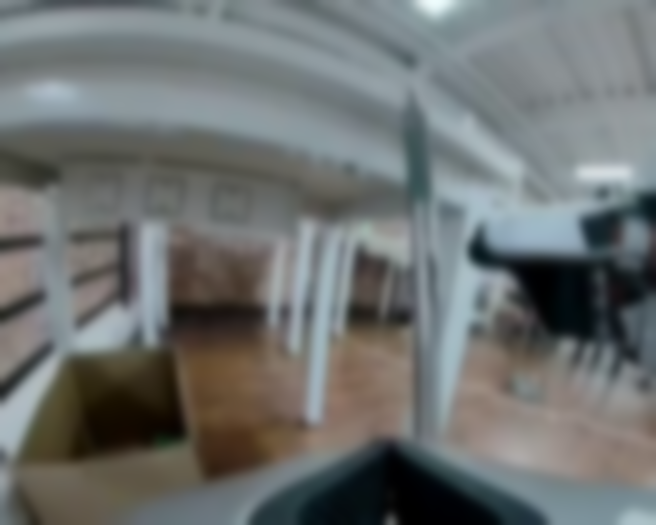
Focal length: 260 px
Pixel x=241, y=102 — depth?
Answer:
7.8in
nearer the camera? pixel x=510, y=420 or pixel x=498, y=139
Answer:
pixel x=510, y=420
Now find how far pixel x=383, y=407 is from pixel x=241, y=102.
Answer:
41.3in
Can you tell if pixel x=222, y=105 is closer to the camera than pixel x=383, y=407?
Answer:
yes
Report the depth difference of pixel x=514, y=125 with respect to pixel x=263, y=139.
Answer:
91.6in
